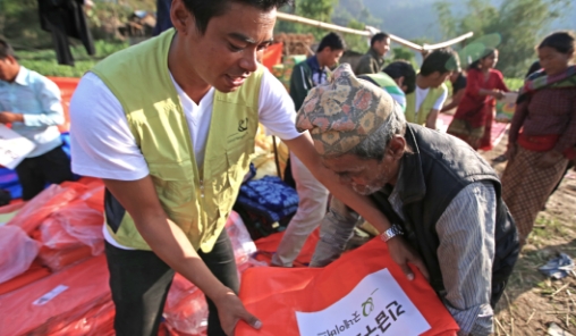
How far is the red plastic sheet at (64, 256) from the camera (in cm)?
229.7
